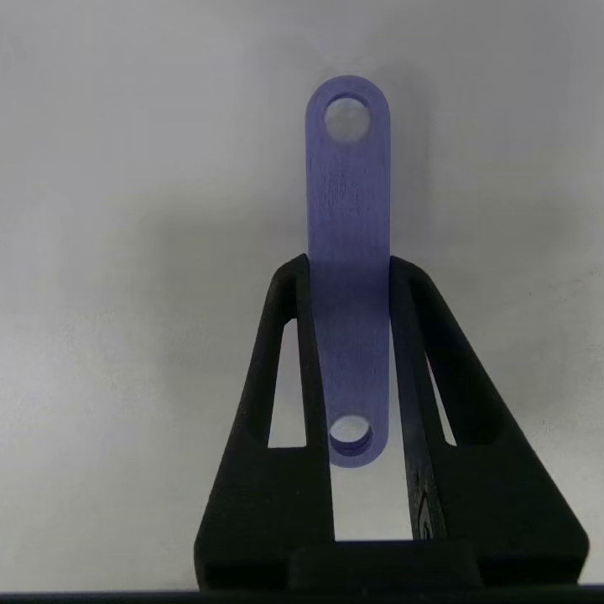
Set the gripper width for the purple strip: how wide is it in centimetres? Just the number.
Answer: 1.7
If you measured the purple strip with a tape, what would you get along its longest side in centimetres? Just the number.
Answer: 8.8
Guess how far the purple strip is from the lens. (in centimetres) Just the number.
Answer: 11.4
